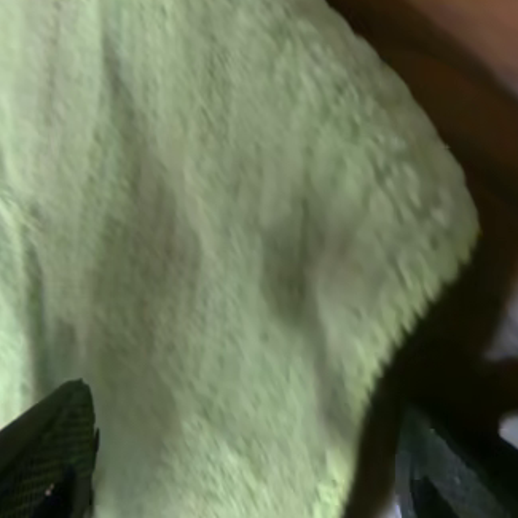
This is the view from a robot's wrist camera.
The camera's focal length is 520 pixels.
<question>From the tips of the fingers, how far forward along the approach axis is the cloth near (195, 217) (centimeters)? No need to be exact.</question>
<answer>Around 5 cm to go.</answer>
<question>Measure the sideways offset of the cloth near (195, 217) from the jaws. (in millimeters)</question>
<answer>11 mm to the left, approximately.</answer>
